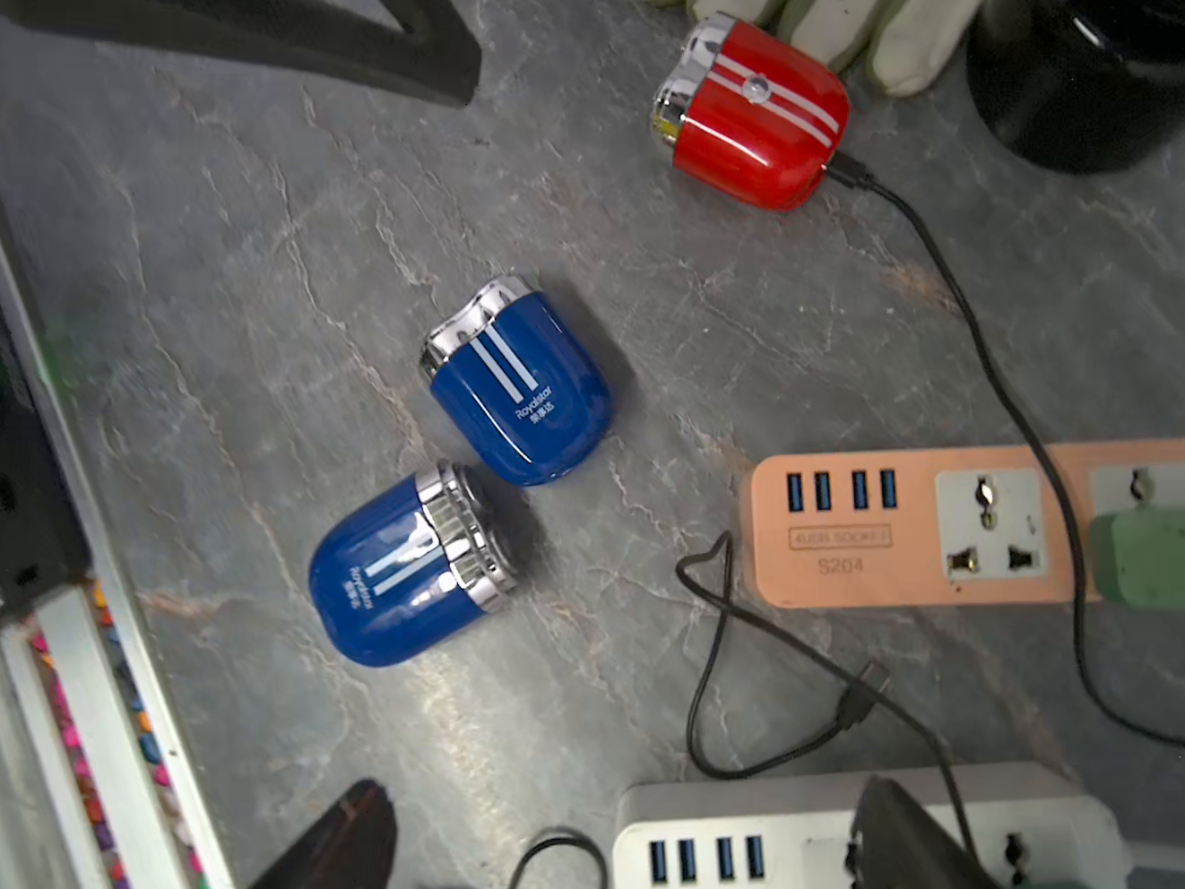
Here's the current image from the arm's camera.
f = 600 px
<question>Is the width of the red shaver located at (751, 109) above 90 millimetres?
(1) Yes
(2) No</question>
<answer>2</answer>
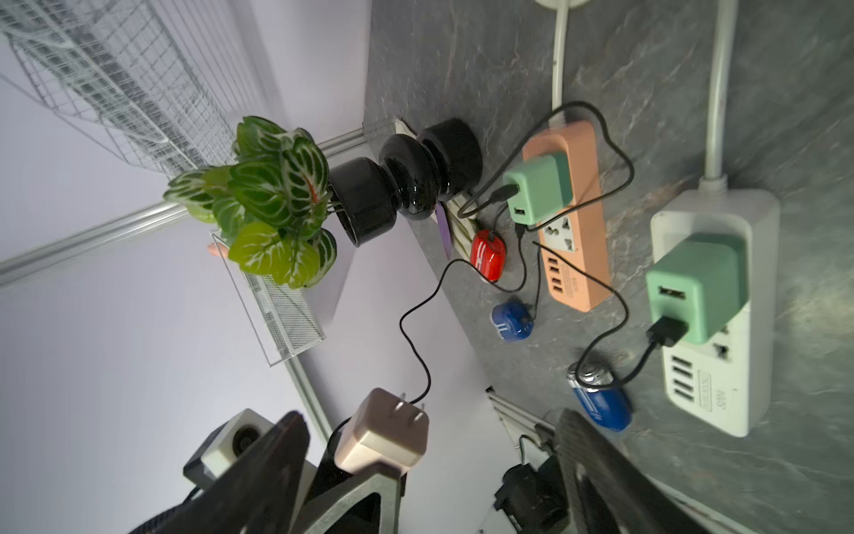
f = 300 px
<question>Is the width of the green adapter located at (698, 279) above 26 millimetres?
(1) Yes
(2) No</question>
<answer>1</answer>
